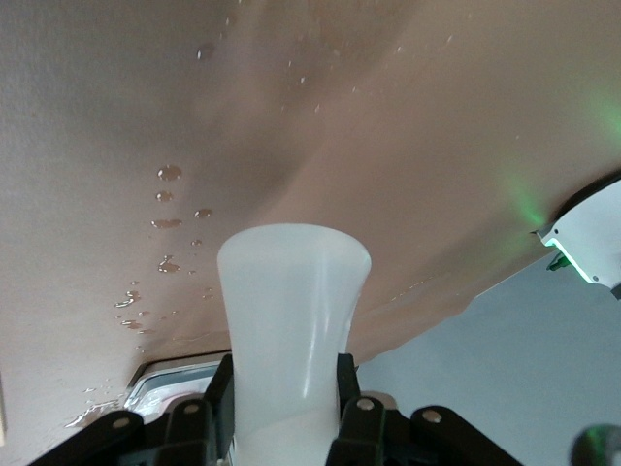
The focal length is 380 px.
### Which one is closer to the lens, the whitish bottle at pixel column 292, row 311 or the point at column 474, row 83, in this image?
The whitish bottle at pixel column 292, row 311

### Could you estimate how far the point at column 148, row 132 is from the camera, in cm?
About 19 cm

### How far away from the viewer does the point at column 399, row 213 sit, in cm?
About 36 cm

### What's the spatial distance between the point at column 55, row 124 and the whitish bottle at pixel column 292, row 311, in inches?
About 6 in

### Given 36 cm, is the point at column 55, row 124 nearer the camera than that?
Yes

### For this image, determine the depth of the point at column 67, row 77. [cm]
About 16 cm

